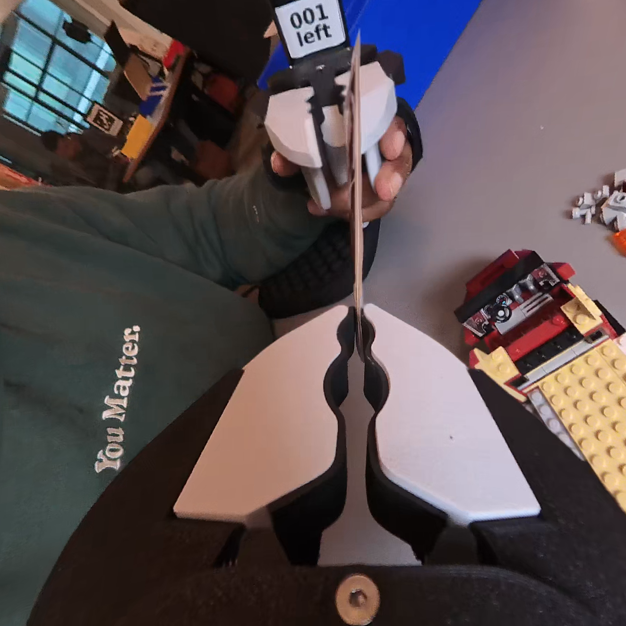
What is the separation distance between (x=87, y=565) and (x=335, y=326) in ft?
0.244

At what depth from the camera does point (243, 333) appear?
41.4 centimetres

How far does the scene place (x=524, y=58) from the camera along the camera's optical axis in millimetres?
306

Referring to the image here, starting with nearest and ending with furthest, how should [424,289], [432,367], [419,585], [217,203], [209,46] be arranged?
[419,585] → [432,367] → [424,289] → [217,203] → [209,46]

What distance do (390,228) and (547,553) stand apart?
32.9 centimetres

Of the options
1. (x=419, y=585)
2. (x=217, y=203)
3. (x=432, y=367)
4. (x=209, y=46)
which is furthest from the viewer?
(x=209, y=46)

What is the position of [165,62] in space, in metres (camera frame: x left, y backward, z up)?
(1.383, -4.055, 2.433)

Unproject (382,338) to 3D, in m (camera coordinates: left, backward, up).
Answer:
(-0.020, -0.105, -0.007)

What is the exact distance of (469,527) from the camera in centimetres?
5.8

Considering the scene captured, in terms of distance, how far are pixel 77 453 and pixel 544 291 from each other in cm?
31.9

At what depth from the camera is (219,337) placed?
396 millimetres

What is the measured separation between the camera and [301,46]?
265 millimetres

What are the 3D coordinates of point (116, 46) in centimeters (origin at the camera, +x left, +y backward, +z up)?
(147.9, -329.3, 206.9)

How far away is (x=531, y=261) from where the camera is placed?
168mm

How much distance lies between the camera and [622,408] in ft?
0.496

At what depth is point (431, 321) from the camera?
10.96 inches

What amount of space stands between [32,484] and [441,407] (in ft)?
0.942

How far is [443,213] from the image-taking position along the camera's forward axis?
0.312 metres

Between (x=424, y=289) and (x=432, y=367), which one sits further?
(x=424, y=289)

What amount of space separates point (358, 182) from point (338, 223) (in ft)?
0.882

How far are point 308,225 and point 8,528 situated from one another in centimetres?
30.3

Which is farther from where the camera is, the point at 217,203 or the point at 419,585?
the point at 217,203
